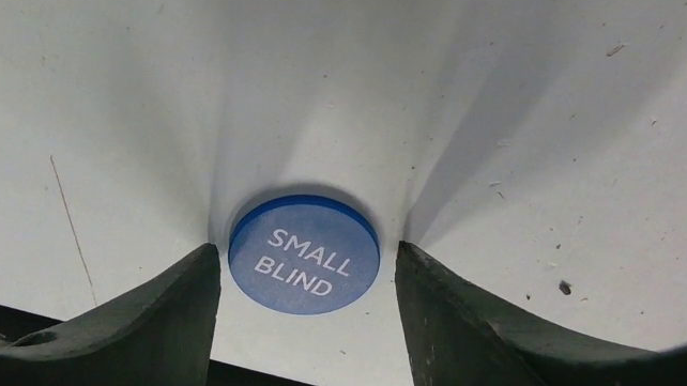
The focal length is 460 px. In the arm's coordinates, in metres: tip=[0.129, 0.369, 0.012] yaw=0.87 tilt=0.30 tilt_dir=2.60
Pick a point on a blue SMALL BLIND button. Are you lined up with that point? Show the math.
Blue SMALL BLIND button: pixel (303, 241)
Spot straight below the gripper: (307, 252)
Gap right in the picture ~ -0.001 m
Gap up in the picture ~ 0.008 m
Picture right, in the arm's axes = (cos(yaw), sin(yaw)) = (cos(0.87), sin(0.87)) = (0.645, 0.764)
Picture up, in the arm's axes = (-sin(yaw), cos(yaw)) = (-0.764, 0.645)
Move = gap right * picture right + gap up * picture up = -0.001 * (0.645, 0.764) + 0.008 * (-0.764, 0.645) = (-0.007, 0.004) m
Goal = tip + move = (0.129, 0.369) + (-0.007, 0.004) = (0.122, 0.373) m
Length of the move = sqrt((-0.007)**2 + 0.004**2) = 0.008 m
Lined up (within 0.02 m)? 0.008 < 0.02, so yes
